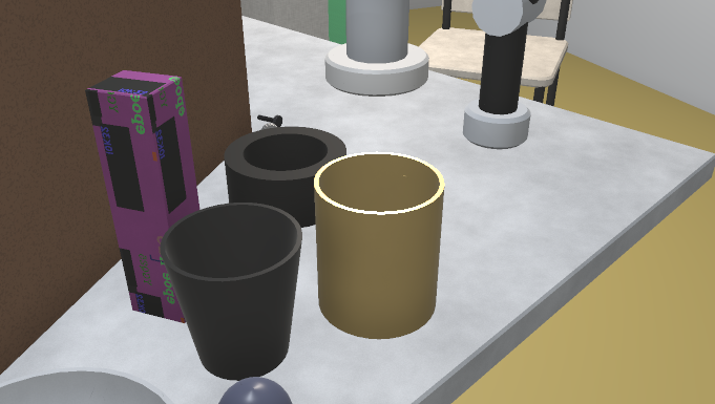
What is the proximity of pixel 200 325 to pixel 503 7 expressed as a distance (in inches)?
16.55

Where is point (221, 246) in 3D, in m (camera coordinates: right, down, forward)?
(-0.091, 0.029, 0.427)

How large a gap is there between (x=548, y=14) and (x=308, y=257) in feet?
6.006

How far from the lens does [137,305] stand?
457 millimetres

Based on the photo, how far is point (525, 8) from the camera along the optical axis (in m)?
0.612

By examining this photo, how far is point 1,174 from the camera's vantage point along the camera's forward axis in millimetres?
383

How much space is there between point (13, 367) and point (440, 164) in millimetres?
420

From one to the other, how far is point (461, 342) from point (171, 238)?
201 millimetres

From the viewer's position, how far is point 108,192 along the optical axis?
411mm

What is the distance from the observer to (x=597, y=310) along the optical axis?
1.668 m

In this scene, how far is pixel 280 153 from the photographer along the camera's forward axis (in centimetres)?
61.9

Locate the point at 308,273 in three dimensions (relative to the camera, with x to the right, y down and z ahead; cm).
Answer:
(-3.8, 5.5, 50.1)

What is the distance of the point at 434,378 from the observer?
1.339 ft

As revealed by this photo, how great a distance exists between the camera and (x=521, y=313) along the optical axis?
0.462m

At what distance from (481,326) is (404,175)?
11.7 centimetres

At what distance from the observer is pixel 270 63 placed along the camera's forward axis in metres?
0.940

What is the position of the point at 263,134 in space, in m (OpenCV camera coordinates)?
(-0.089, -0.064, 0.608)
